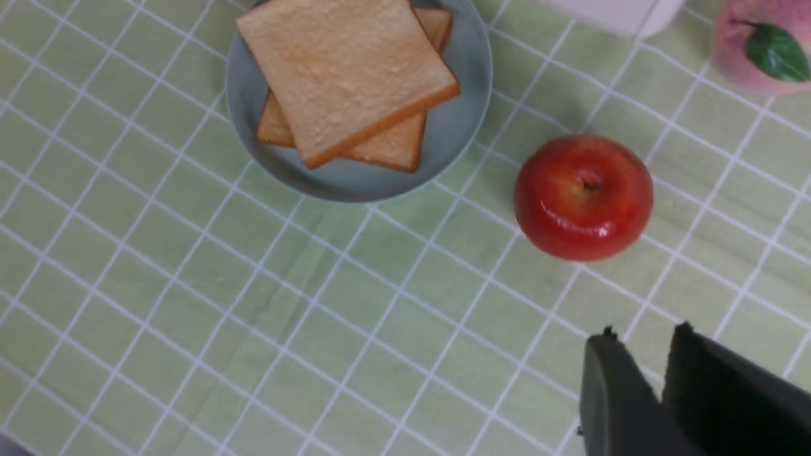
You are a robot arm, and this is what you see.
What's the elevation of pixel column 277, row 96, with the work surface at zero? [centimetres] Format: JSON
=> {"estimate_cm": 3.3}
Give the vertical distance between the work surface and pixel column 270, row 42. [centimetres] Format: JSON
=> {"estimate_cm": 3.3}
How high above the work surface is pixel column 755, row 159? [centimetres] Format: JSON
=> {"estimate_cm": 0.0}
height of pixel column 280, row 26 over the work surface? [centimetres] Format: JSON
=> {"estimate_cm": 3.4}
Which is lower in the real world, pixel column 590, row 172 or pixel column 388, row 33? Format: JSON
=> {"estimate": "pixel column 388, row 33"}
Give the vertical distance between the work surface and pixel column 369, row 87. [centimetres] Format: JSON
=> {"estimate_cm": 3.5}
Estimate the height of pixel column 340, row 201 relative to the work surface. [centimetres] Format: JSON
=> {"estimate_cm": 1.7}
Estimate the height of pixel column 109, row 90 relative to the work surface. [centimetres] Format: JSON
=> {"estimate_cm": 0.0}
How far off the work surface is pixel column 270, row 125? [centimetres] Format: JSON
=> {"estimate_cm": 1.7}
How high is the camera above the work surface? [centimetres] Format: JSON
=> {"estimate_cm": 39.8}
